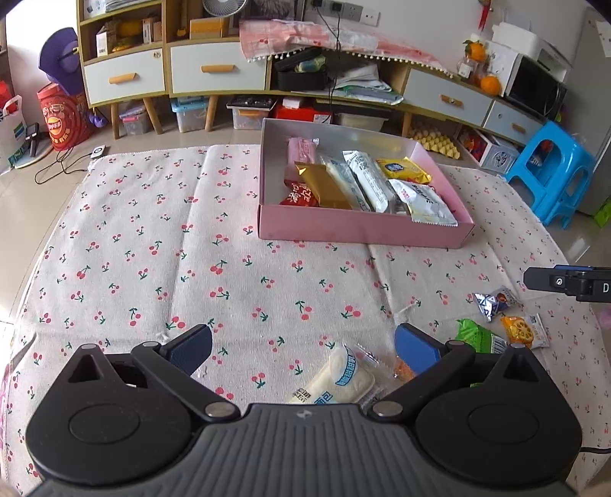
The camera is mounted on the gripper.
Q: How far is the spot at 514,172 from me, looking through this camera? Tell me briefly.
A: It's 109.5 centimeters away.
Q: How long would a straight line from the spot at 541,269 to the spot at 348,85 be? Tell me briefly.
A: About 100.7 centimeters.
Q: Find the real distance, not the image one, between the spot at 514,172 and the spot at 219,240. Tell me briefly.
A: roughly 147.5 centimeters
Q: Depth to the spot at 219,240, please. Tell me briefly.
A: About 27.4 centimeters from the camera.
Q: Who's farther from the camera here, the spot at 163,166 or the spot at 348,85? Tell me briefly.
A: The spot at 348,85.
